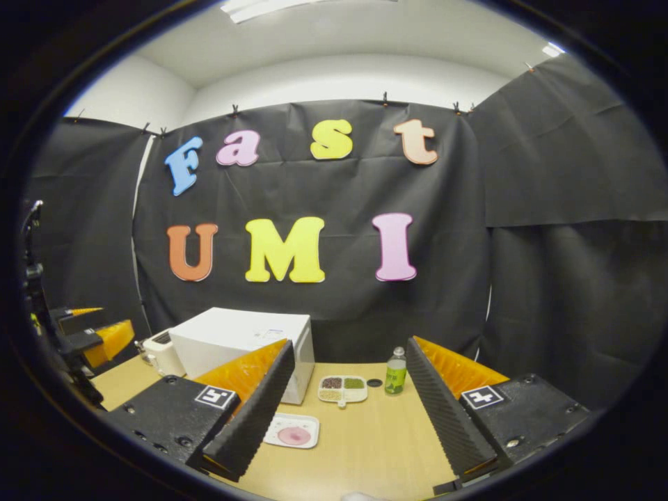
Input: Checking: how far is the bottle @ 394,371 from the spot at pixel 251,115? Answer in a sentence.
Output: The distance separating the bottle @ 394,371 and the spot at pixel 251,115 is roughly 139.9 cm.
Input: Work out how far the bottle @ 394,371 is from the camera's viewpoint. Answer in a sentence.
Output: In camera coordinates, the bottle @ 394,371 has a depth of 53.7 cm.
Input: Please estimate how far the spot at pixel 158,246 lies from the divided tray @ 342,390. Answer in a sentence.
Output: A straight line from the spot at pixel 158,246 to the divided tray @ 342,390 would be 113.6 cm long.
Input: What is the true 3D distance from the spot at pixel 310,106 to the spot at pixel 181,370? Answer in a sentence.
Output: The actual distance between the spot at pixel 310,106 and the spot at pixel 181,370 is close to 140.4 cm.
Input: is the camera less than 100 cm away from the divided tray @ 342,390
Output: Yes.
